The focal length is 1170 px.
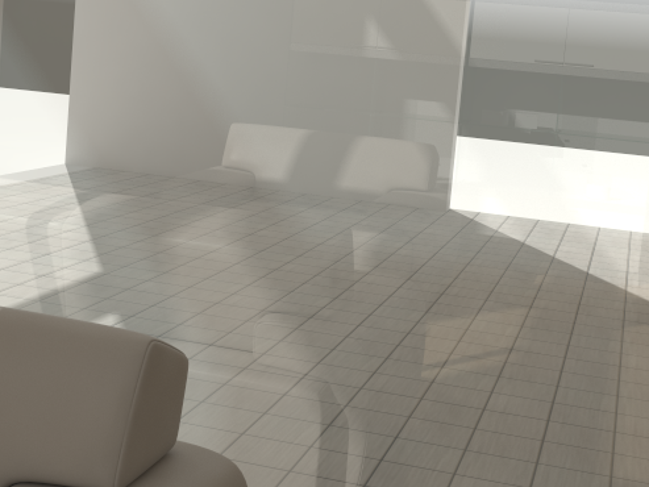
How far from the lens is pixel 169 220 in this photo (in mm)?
2946

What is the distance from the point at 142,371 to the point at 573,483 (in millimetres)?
1153

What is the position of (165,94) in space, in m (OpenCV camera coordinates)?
(-0.40, -0.37, 2.90)

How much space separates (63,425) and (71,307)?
3.21 feet

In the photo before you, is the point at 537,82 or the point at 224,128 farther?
the point at 224,128

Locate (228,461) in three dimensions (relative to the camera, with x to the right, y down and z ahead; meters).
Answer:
(-0.19, 0.44, 2.39)

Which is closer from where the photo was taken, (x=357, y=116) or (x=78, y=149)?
(x=357, y=116)

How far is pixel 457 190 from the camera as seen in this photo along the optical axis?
274 cm

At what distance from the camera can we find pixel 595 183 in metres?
2.66

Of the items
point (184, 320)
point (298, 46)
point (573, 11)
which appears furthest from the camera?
point (184, 320)

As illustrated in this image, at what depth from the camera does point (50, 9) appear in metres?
2.95

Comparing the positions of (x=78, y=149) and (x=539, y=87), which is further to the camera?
(x=78, y=149)

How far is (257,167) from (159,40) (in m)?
0.41

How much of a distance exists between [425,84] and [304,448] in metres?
0.95

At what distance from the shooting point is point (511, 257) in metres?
2.73

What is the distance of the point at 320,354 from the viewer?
2.89 metres

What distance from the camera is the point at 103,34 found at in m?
2.92

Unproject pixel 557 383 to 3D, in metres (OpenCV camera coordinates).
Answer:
(0.54, 0.32, 2.75)

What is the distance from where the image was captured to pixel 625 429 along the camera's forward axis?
273cm

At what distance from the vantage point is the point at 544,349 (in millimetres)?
2748

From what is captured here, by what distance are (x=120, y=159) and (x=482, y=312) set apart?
98 cm

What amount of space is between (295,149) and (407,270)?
397mm

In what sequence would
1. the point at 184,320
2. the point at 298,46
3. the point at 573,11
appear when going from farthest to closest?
the point at 184,320, the point at 298,46, the point at 573,11
